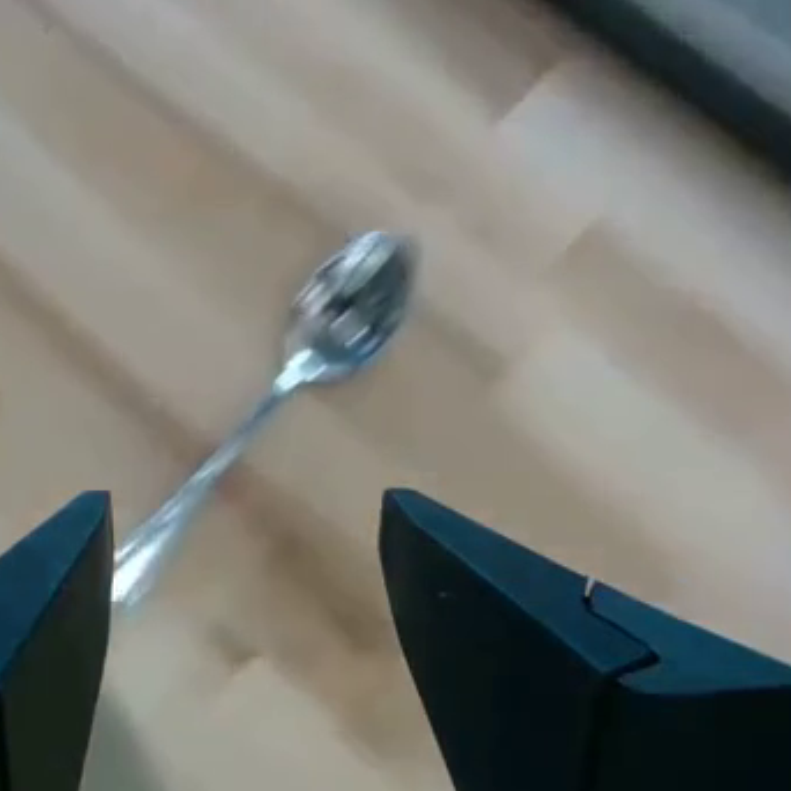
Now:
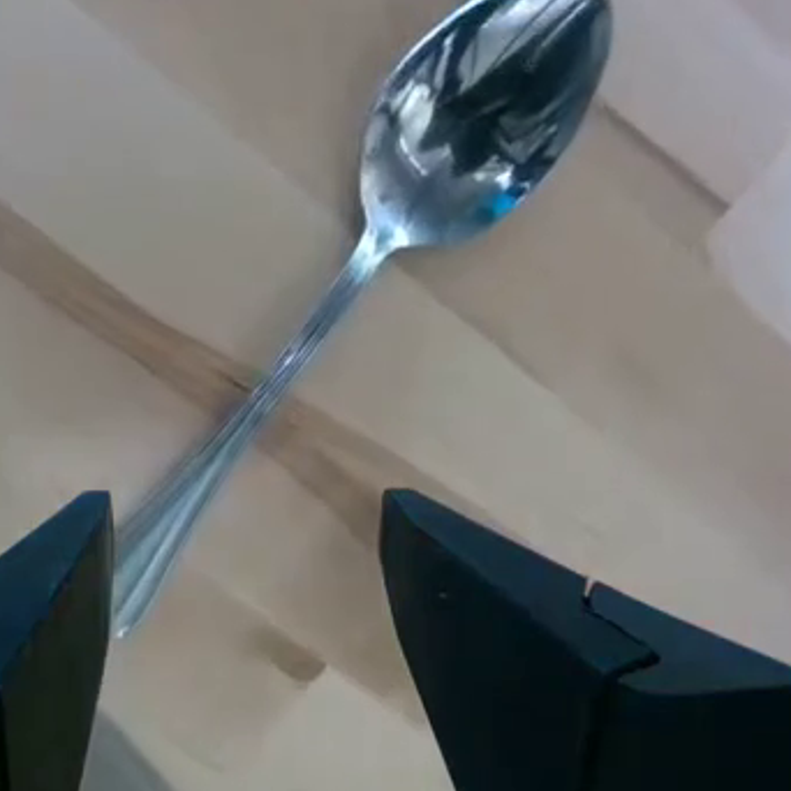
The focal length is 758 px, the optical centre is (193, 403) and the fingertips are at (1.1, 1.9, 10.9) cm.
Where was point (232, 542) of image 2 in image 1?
[199, 558]
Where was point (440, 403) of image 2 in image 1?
[335, 477]
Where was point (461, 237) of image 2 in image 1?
[342, 378]
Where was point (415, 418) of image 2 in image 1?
[321, 485]
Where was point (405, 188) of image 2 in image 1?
[306, 344]
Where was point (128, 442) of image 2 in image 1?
[138, 484]
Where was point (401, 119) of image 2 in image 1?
[302, 307]
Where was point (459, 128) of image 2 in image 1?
[337, 315]
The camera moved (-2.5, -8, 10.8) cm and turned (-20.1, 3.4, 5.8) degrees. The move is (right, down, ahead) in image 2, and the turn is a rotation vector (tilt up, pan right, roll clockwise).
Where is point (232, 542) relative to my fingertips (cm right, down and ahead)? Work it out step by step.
Match in image 1: (199, 558)
Lens distortion: small
Without the rotation = (199, 558) rotated by (20.1, -3.4, -5.8) degrees = (156, 290)
Disparity in y = 290 - 542 = -252 px
Pixels from centre = 290 - 403 = -113 px
Depth = (focal length * move down - pixels from centre * move ahead) / disparity = (758 * (-8) - (-113) * 10.8) / (-252) = (-6064 - (-1220.4)) / (-252) = -4843.6 / (-252) = 19.2 cm
Right of the camera = (x - centre x) * depth / focal length = (232 - 193) * 19.2 / 758 = 1.0 cm
Down from the camera = (y - centre y) * depth / focal length = (542 - 403) * 19.2 / 758 = 3.5 cm
From the fingertips = (right, down, depth) - fingertips = (1.0, 3.5, 19.2) - (1.1, 1.9, 10.9) = (-0.1, 1.6, 8.3) cm
If I closed now, would that point be between the fingertips? no
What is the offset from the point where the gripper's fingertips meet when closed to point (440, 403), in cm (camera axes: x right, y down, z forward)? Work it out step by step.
Match in image 1: (335, 477)
Lens distortion: small
Without the rotation = (335, 477) rotated by (20.1, -3.4, -5.8) degrees = (285, 195)
Disparity in y = 195 - 403 = -208 px
Pixels from centre = 195 - 403 = -208 px
Depth = (focal length * move down - pixels from centre * move ahead) / disparity = (758 * (-8) - (-208) * 10.8) / (-208) = (-6064 - (-2246.4)) / (-208) = -3817.6 / (-208) = 18.4 cm
Right of the camera = (x - centre x) * depth / focal length = (440 - 193) * 18.4 / 758 = 6.0 cm
Down from the camera = (y - centre y) * depth / focal length = (403 - 403) * 18.4 / 758 = 0.0 cm
From the fingertips = (right, down, depth) - fingertips = (6.0, 0.0, 18.4) - (1.1, 1.9, 10.9) = (4.9, -1.9, 7.5) cm
If I closed now, would that point be between the fingertips? no
